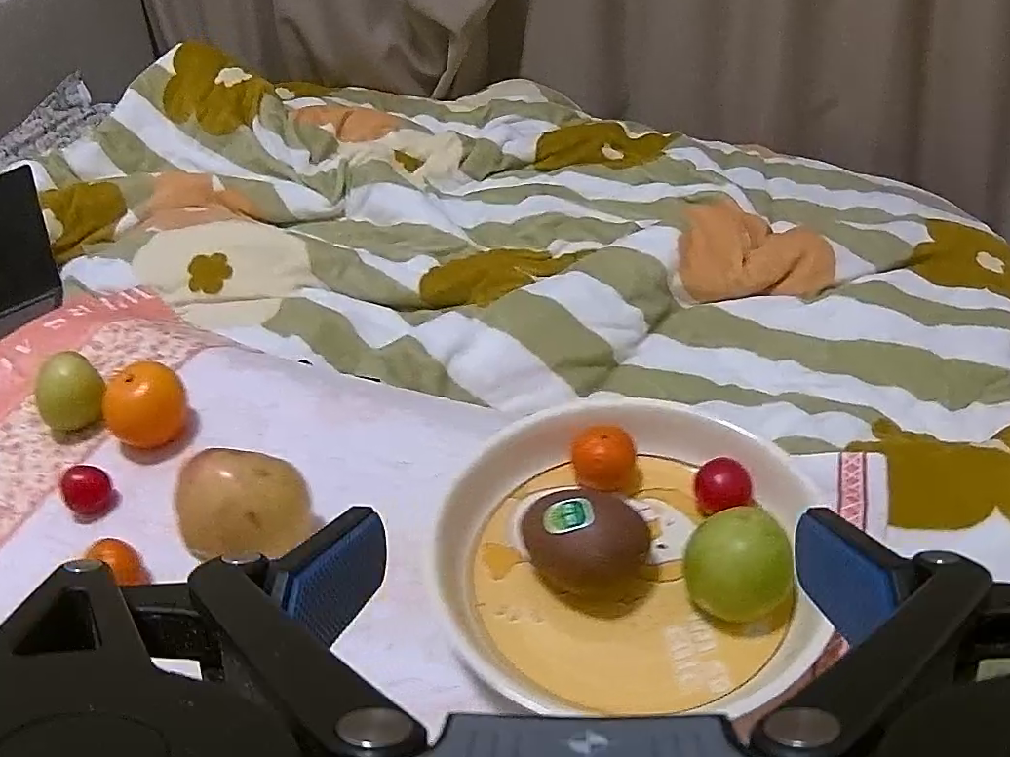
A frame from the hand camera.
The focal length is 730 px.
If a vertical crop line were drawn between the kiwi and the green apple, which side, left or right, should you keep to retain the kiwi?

Left.

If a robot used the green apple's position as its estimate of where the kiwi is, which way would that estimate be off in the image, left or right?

Right.

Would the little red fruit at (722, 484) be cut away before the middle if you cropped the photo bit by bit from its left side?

No.

